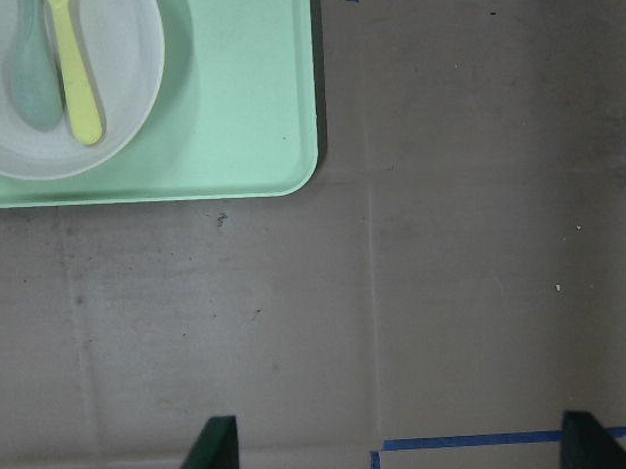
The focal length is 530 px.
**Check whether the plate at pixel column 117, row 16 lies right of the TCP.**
No.

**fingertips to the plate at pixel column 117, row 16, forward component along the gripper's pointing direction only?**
That'd be 26.2 centimetres.

